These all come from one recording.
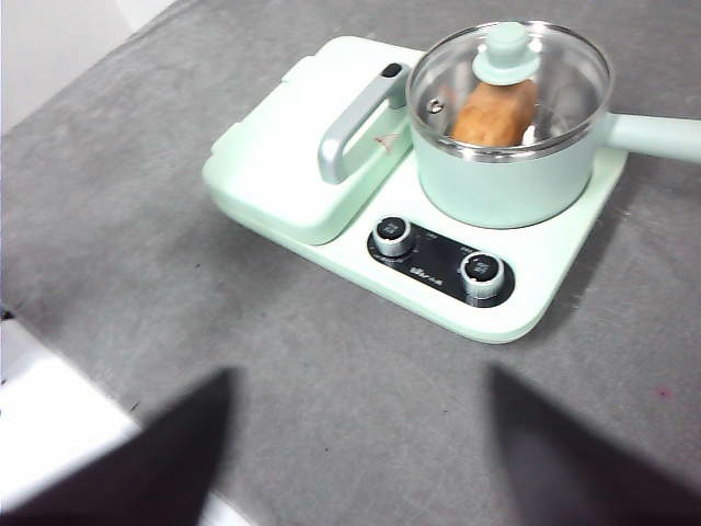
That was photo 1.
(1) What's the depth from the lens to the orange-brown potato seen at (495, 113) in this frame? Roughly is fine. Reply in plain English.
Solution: Seen from the camera, the orange-brown potato seen at (495, 113) lies at a depth of 15 inches.
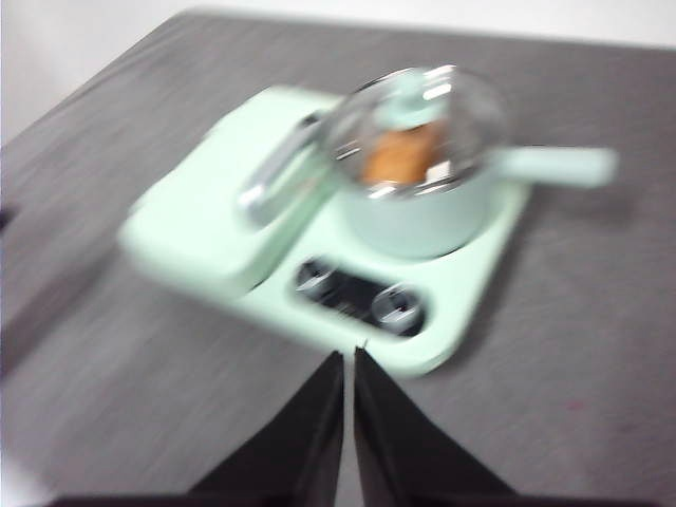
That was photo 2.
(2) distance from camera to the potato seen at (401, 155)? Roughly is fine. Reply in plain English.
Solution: The distance from the camera to the potato seen at (401, 155) comes out to 16 inches.
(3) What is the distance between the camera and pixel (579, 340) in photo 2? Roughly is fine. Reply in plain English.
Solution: By my estimate, pixel (579, 340) in photo 2 is 16 inches from the camera.
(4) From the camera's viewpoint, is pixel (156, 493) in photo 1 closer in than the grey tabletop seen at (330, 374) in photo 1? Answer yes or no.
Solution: yes
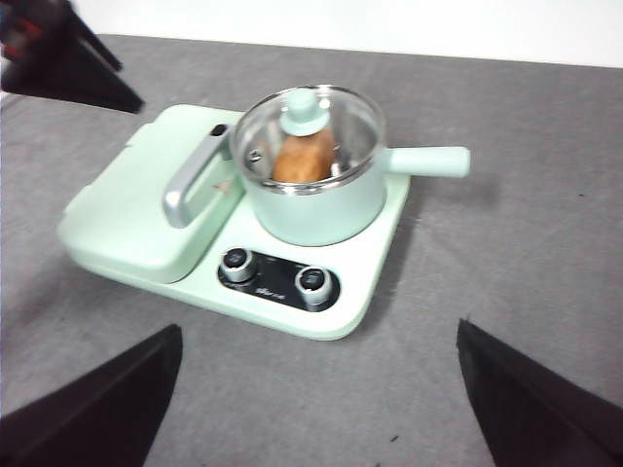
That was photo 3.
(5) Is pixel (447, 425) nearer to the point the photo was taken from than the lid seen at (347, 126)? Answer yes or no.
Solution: yes
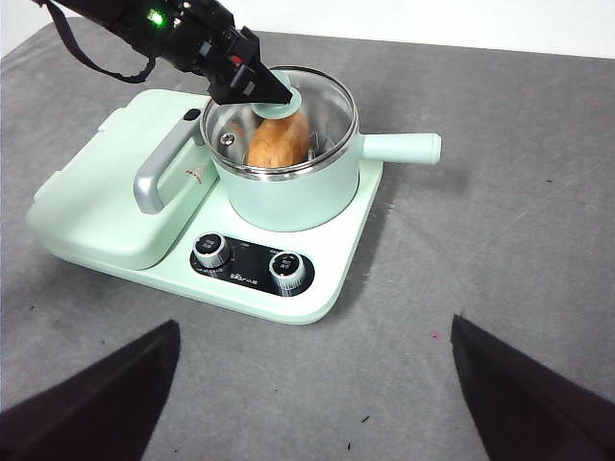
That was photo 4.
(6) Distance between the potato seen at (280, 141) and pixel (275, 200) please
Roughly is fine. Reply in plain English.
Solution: The potato seen at (280, 141) and pixel (275, 200) are 2 inches apart.
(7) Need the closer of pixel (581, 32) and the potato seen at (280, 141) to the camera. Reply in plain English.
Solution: Depth-wise, of pixel (581, 32) and the potato seen at (280, 141), the nearer is the potato seen at (280, 141).
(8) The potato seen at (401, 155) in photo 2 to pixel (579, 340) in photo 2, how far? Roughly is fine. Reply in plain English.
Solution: The distance from the potato seen at (401, 155) in photo 2 to pixel (579, 340) in photo 2 is 9 inches.
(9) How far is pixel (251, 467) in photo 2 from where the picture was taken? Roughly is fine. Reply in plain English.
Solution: The distance from the camera to pixel (251, 467) in photo 2 is 3 inches.
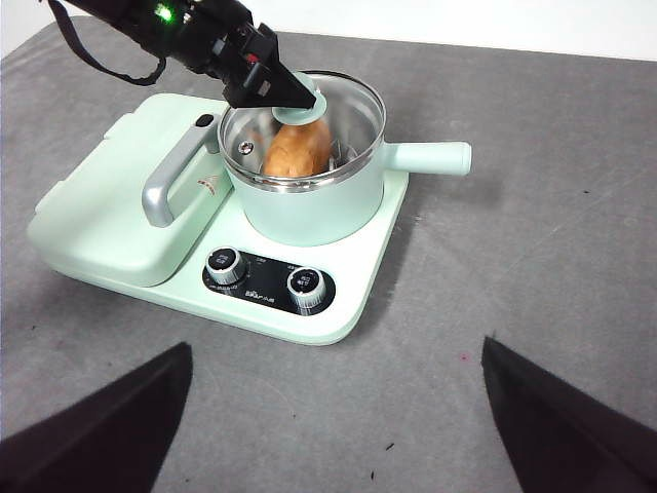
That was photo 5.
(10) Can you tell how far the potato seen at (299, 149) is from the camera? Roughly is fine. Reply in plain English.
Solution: The potato seen at (299, 149) lies at roughly 17 inches from the camera.
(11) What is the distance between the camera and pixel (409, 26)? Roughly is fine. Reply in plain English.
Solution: The distance from the camera to pixel (409, 26) comes out to 30 inches.
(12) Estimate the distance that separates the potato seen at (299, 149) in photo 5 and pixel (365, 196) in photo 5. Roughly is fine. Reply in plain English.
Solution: The straight-line distance between the potato seen at (299, 149) in photo 5 and pixel (365, 196) in photo 5 is 3 inches.
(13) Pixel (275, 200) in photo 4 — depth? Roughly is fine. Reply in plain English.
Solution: The z-distance from the camera to pixel (275, 200) in photo 4 is 17 inches.
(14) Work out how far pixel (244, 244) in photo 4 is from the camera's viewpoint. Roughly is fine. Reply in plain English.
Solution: The scene depth at pixel (244, 244) in photo 4 is 18 inches.
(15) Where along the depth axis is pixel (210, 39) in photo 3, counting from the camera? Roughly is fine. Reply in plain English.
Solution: From where the picture was taken, pixel (210, 39) in photo 3 is about 36 inches away.
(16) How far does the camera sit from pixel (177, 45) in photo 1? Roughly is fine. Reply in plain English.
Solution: The distance from the camera to pixel (177, 45) in photo 1 comes out to 32 inches.
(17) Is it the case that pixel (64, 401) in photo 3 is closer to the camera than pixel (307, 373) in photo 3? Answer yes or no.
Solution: yes
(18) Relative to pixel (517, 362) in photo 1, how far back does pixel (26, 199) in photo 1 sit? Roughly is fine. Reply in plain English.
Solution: Pixel (26, 199) in photo 1 is more remote from the camera than pixel (517, 362) in photo 1 by 10 inches.
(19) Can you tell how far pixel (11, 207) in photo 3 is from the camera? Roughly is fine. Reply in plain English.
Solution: In camera coordinates, pixel (11, 207) in photo 3 has a depth of 26 inches.
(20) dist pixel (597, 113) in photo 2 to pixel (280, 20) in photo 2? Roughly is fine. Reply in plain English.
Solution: Pixel (597, 113) in photo 2 and pixel (280, 20) in photo 2 sit about 24 inches from each other.
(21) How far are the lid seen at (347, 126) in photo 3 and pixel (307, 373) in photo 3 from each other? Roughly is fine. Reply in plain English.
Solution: The lid seen at (347, 126) in photo 3 and pixel (307, 373) in photo 3 sit about 10 inches from each other.
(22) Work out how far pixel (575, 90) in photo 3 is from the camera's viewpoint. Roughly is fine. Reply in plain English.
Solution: The z-distance from the camera to pixel (575, 90) in photo 3 is 26 inches.
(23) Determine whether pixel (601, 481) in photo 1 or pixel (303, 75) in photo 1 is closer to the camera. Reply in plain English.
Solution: Of pixel (601, 481) in photo 1 and pixel (303, 75) in photo 1, the shallower in depth is pixel (601, 481) in photo 1.
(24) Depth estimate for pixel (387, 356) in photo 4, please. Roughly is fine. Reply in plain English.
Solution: Relative to the camera, pixel (387, 356) in photo 4 sits at a depth of 17 inches.
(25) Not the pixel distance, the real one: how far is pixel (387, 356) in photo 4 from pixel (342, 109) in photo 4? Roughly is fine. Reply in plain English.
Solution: Straight-line distance, pixel (387, 356) in photo 4 to pixel (342, 109) in photo 4: 10 inches.
